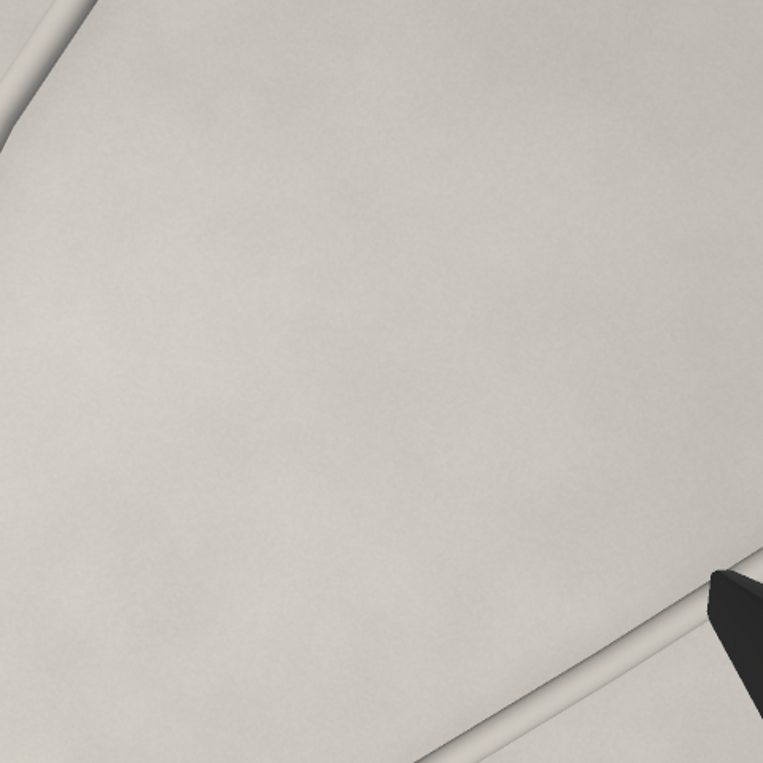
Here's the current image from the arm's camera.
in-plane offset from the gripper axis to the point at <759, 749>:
Right by 72 mm, down by 45 mm.
